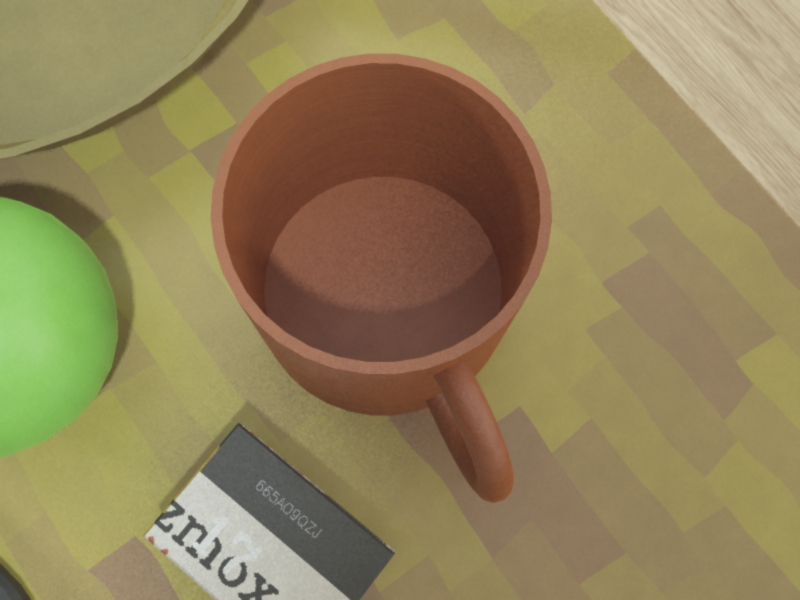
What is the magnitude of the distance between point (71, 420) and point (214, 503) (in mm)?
50

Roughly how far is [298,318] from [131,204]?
0.247ft

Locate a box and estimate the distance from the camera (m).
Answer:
[265,530], 0.254 m

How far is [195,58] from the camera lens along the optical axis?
276 mm

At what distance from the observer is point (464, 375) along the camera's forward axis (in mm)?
223

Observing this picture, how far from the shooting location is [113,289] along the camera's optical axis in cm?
30.3

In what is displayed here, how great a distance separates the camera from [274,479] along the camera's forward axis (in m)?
0.26

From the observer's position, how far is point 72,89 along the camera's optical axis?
1.041 feet

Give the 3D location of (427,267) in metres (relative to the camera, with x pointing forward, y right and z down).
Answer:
(0.302, 0.010, -0.011)

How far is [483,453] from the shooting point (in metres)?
0.22

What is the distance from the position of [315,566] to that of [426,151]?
0.441ft

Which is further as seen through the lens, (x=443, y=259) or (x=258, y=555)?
(x=443, y=259)

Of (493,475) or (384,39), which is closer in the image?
(493,475)

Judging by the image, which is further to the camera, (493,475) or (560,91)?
(560,91)

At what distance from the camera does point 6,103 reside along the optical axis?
316 millimetres

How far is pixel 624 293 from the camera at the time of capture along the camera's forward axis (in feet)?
1.00

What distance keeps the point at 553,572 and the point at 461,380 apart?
0.10 metres

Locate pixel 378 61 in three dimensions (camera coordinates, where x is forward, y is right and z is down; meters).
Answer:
(0.234, -0.006, -0.065)
